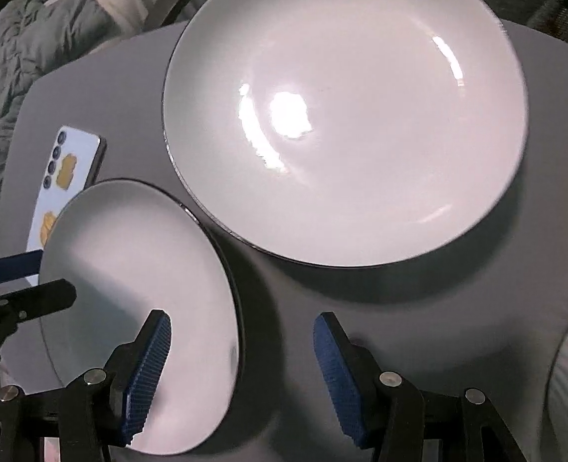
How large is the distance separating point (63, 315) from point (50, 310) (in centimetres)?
5.5

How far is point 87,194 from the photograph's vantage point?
0.530 ft

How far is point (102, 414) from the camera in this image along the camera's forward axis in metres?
0.058

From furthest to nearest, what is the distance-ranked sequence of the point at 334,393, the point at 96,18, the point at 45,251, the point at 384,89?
the point at 96,18, the point at 45,251, the point at 384,89, the point at 334,393

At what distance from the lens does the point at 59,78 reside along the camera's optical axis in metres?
0.237

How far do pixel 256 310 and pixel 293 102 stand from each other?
0.370 feet

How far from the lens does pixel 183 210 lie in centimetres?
14.5

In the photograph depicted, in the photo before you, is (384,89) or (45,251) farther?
(45,251)

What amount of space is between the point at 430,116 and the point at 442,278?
7.8cm

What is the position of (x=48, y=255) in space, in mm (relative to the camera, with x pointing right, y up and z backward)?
(-164, -16, -171)

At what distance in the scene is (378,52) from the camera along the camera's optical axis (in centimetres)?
13.9

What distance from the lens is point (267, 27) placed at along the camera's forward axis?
0.150 m

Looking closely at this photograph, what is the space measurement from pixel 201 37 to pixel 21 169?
0.863ft

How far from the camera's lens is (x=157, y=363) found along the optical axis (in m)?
0.093

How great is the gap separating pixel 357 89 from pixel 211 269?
118 mm

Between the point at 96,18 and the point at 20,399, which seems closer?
the point at 20,399

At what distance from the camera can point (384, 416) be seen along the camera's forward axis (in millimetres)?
67

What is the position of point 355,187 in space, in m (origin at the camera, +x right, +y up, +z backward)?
(0.034, 0.020, -0.142)

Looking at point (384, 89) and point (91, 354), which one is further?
point (91, 354)

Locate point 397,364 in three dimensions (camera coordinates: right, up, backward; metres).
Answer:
(0.060, -0.067, -0.141)

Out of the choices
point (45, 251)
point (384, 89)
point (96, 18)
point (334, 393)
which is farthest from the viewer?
point (96, 18)

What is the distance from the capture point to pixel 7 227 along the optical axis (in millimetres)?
244
